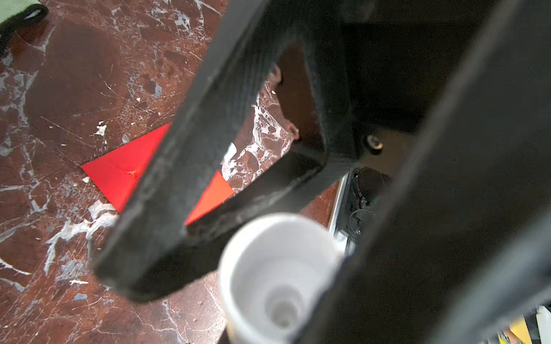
Point x=67, y=183 is at a depth of 230 mm.
Measured from the camera, point x=166, y=64 is 315 mm away.
Relative to the camera, point x=519, y=335 is deeper than point x=211, y=285 by 193 mm.
In camera coordinates, point x=171, y=89 has a depth of 310 mm.
Point x=76, y=151 is at a depth of 241 mm.
As the crow flies, point x=171, y=89 to point x=76, y=151 is 122 mm.
The z-distance from the camera to point x=72, y=158 is 238 mm.
